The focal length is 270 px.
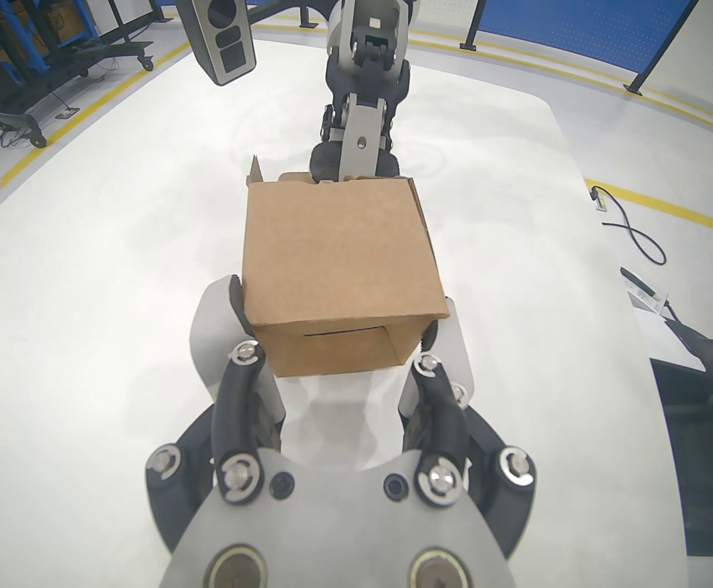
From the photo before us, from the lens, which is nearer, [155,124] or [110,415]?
[110,415]

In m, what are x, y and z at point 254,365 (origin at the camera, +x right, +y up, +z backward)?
(-0.026, -0.020, -0.081)

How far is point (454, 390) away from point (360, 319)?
0.129ft

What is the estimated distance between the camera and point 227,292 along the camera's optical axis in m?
0.096

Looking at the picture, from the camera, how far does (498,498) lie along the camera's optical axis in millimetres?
62

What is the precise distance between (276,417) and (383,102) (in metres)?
0.170

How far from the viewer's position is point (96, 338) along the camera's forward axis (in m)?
0.172

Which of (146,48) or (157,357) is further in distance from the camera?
(146,48)

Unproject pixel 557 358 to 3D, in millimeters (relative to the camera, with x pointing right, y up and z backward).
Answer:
(161, -44, -190)

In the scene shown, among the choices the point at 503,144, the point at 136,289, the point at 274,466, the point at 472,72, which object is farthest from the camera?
the point at 472,72

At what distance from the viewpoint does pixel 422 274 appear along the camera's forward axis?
4.30 inches

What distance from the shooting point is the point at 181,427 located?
0.150 meters

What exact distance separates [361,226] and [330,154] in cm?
7.5

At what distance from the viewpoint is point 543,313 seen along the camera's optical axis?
0.209m

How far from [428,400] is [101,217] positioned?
0.297 metres

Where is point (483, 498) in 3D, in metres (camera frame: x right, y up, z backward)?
(0.037, -0.052, -0.066)

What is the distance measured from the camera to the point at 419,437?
2.92 inches

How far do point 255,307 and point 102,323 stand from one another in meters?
0.156

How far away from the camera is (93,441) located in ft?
0.465

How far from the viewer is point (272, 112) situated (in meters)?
0.326

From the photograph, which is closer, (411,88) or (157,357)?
(157,357)

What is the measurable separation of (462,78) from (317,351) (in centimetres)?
53.9

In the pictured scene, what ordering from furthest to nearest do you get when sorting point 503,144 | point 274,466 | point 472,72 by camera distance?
point 472,72, point 503,144, point 274,466
